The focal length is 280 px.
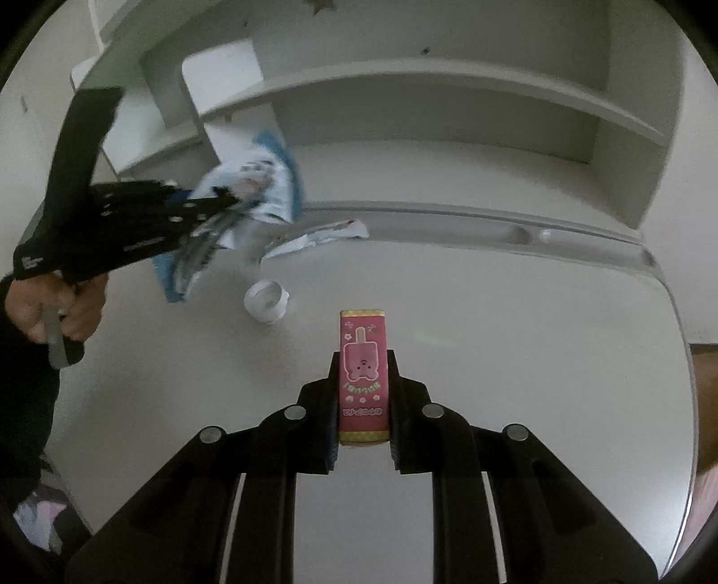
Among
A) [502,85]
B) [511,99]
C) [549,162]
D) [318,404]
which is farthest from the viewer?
[549,162]

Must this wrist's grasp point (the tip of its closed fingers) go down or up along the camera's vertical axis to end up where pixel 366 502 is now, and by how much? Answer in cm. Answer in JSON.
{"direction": "down", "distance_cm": 7.1}

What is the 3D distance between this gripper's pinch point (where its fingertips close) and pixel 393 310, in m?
0.06

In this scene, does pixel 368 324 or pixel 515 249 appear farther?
pixel 515 249

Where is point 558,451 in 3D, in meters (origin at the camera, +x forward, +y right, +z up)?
(0.104, 0.110, -0.089)

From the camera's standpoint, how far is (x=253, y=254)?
0.23 metres

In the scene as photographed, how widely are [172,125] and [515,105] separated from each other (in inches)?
21.37

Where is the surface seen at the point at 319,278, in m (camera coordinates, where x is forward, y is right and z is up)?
(0.202, -0.031, 0.010)

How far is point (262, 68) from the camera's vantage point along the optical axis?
0.838 ft

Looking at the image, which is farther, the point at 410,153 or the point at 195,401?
the point at 410,153

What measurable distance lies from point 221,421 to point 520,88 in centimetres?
31.0

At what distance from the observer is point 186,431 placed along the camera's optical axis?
14.1cm

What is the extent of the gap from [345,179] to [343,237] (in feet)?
0.32

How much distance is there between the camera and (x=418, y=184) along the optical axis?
0.26 metres

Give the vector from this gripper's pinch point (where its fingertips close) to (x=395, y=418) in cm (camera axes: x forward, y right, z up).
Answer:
(-4.9, 1.0, -0.3)

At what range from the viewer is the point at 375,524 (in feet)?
0.34

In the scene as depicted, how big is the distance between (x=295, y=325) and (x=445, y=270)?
11.2 centimetres

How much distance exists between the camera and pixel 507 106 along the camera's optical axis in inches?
9.49

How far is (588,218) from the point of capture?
0.20 m

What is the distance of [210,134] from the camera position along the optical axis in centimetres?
22.1

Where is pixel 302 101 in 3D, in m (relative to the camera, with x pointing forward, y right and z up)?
(0.300, -0.080, 0.257)

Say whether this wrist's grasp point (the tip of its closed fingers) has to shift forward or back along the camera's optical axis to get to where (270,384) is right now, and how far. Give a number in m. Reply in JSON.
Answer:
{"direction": "forward", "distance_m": 0.028}

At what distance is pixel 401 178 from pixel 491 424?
0.24m

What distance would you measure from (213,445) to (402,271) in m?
0.16

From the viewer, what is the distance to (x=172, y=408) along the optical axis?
6.00 inches

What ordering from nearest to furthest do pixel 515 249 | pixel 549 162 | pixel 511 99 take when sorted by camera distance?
1. pixel 515 249
2. pixel 511 99
3. pixel 549 162

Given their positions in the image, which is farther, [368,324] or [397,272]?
[397,272]
